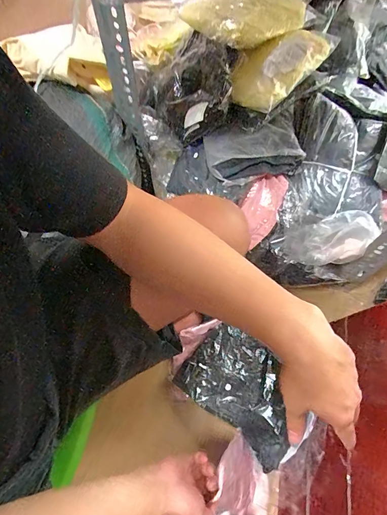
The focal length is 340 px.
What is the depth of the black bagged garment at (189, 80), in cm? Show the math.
Endpoints: (235, 49), (165, 124)
Physical size ≈ 24.0 cm
Size in the image = √((235 - 165)² + (124 - 49)²) = 103 px
Depth = focal length · physical size / size in the image = 340 · 24.0 / 103 = 79.2 cm
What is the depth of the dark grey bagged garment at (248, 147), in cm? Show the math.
Endpoints: (206, 163), (297, 139)
Physical size ≈ 20.4 cm
Size in the image = √((297 - 206)² + (163 - 139)²) = 94 px
Depth = focal length · physical size / size in the image = 340 · 20.4 / 94 = 73.8 cm
